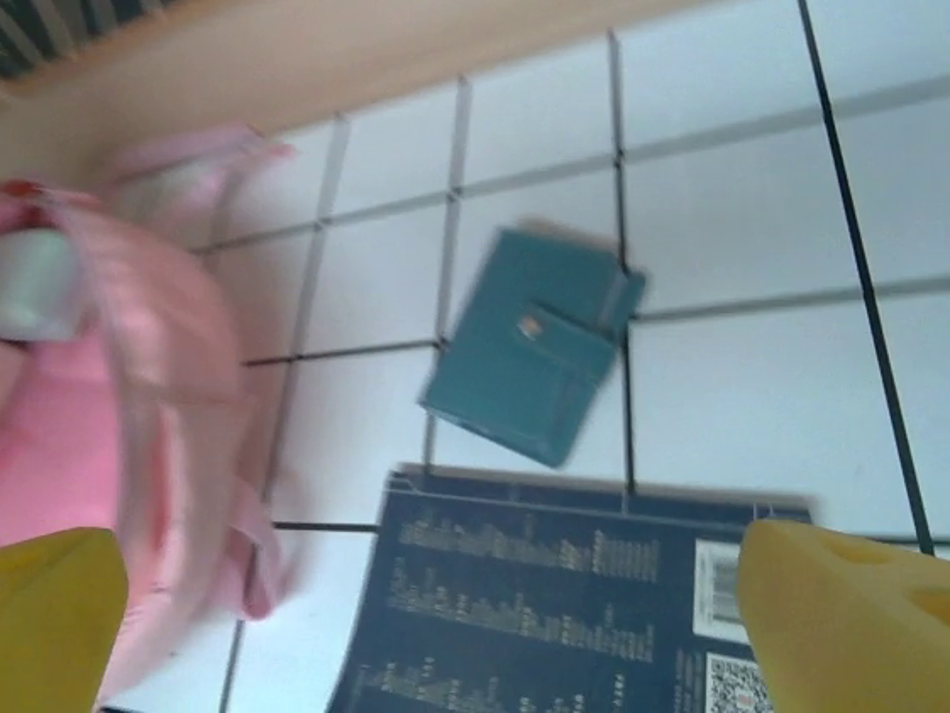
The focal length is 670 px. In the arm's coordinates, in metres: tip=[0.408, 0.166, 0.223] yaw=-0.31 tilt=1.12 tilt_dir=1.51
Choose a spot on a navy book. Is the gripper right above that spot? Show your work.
Navy book: at (551, 612)
Spot straight below the gripper: (684, 680)
Offset right in the image ~ -0.046 m
Offset up in the image ~ 0.027 m
Image right, in the arm's axes = (cos(yaw), sin(yaw)) = (cos(-0.31), sin(-0.31)) = (0.952, -0.305)
Image up, in the arm's axes = (-sin(yaw), cos(yaw)) = (0.305, 0.952)
Move = offset right * image right + offset up * image up = -0.046 * (0.952, -0.305) + 0.027 * (0.305, 0.952) = (-0.036, 0.040) m
Target = tip + move = (0.408, 0.166) + (-0.036, 0.040) = (0.372, 0.206) m
Distance to move = sqrt((-0.036)**2 + 0.040**2) = 0.054 m
Lined up (within 0.02 m)? 0.054 >= 0.02, so no
